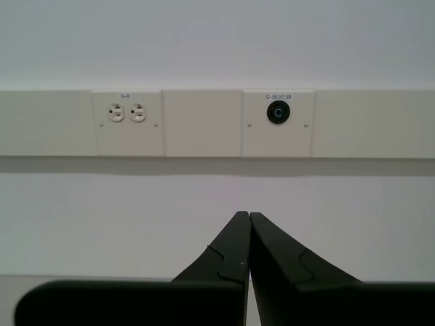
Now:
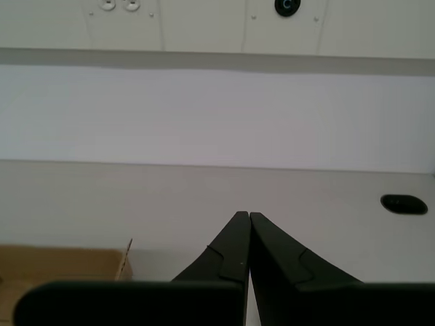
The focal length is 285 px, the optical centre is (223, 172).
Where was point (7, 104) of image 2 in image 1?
[3, 212]
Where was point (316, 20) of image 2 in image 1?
[306, 126]
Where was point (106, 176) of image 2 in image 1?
hidden
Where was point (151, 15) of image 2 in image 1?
[156, 125]
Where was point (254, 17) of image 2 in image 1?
[249, 125]
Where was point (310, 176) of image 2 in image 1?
hidden
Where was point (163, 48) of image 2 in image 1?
[165, 153]
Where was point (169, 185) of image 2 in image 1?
hidden
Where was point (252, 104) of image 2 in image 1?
[252, 207]
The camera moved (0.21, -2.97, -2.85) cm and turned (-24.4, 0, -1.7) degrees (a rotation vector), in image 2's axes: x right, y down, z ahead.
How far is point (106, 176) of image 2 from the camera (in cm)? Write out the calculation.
In image 1: hidden, so can't triangulate
Depth ≈ 68.4 cm
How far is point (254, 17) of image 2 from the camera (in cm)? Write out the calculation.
In image 1: (249, 125)
Lens distortion: small
With the camera's turn undone = (249, 125) rotated by (24.4, 0, 1.7) degrees = (258, -17)
Shift in y = -17 - 17 = -34 px
Pixels from centre = -17 - 172 = -189 px
Depth = (focal length · move down - pixels from centre · move ahead) / shift = (285 · (-2.97) - (-189) · (-2.85)) / (-34) = (-846.45 - 538.65) / (-34) = -1385.1 / (-34) = 40.7 cm
